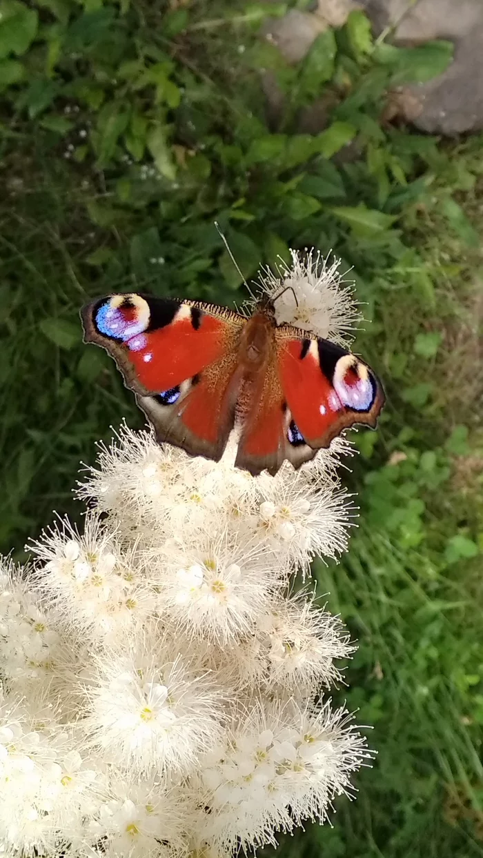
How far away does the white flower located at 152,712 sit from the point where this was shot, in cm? 15.6 centimeters
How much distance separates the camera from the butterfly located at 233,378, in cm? 17.7 centimeters
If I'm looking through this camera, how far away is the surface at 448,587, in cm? 25.0 centimeters
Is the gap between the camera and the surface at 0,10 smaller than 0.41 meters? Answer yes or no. yes
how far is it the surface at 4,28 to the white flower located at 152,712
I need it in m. 0.161 meters
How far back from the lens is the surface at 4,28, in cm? 23.0 centimeters
